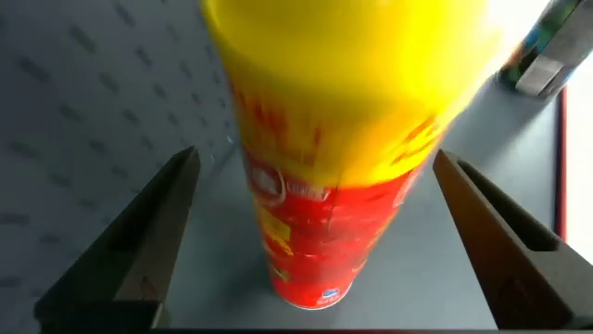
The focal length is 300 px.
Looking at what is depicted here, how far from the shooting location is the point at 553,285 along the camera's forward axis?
7.0 centimetres

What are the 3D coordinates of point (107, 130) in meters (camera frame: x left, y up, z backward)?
(0.116, 0.027, -0.185)

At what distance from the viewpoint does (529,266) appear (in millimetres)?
75

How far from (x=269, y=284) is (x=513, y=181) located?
242 millimetres

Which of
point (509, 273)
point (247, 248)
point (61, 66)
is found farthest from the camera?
point (247, 248)

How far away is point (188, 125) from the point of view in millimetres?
248

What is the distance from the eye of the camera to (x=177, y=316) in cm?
22.5

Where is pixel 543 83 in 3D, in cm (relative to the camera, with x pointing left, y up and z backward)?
(-26.6, 9.9, -32.6)

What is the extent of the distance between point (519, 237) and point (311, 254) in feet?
0.223

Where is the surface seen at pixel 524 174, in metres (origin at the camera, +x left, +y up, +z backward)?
(-0.216, 0.000, -0.287)

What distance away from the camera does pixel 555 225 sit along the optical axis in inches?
10.04

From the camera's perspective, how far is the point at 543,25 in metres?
0.297

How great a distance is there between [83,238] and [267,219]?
15.2 centimetres

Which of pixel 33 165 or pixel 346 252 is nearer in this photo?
pixel 346 252

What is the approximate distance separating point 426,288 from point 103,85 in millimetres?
257

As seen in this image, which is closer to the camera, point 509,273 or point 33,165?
point 509,273

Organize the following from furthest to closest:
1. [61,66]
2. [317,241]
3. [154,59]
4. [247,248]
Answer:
[247,248], [154,59], [61,66], [317,241]

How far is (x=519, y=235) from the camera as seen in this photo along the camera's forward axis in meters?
0.086

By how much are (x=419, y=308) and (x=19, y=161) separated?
0.259 meters

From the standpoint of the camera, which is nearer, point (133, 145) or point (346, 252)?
point (346, 252)

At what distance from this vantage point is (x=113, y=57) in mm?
172

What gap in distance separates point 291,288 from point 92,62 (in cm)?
16.6

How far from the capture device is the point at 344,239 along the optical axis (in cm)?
10.7
